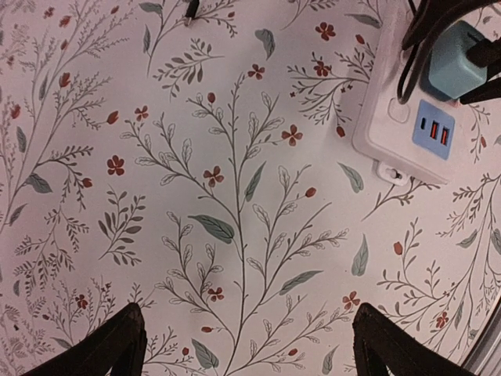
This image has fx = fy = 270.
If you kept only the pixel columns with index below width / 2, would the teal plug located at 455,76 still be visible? no
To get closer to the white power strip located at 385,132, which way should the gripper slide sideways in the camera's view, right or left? right
